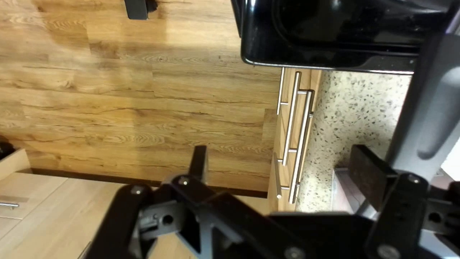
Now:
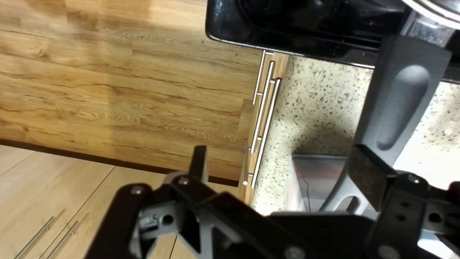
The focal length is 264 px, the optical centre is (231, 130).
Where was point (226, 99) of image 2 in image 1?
[248, 110]
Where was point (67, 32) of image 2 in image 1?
[91, 62]
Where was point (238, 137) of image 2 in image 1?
[262, 148]
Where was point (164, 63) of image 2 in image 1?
[183, 82]
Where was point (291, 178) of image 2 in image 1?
[336, 193]
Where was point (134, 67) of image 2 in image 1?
[156, 89]
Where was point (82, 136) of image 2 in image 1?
[110, 160]
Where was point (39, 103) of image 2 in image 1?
[69, 131]
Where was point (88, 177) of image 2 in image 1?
hidden
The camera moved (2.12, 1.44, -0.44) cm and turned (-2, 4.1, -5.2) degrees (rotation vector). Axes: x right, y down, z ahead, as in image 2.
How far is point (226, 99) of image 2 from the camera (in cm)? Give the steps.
Same point in image 1: (248, 110)
Lens distortion: small
Without the rotation = (248, 110) rotated by (2, -4.1, 5.2) degrees = (231, 102)
Parallax in x = 231 − 226 = 5 px, too small to triangulate
Estimated depth ≈ 121.1 cm
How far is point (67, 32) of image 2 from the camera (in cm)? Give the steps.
Same point in image 1: (91, 62)
Lens distortion: small
Without the rotation = (91, 62) rotated by (2, -4.1, 5.2) degrees = (72, 35)
Parallax in x = 72 − 67 = 5 px, too small to triangulate
Estimated depth ≈ 113.4 cm
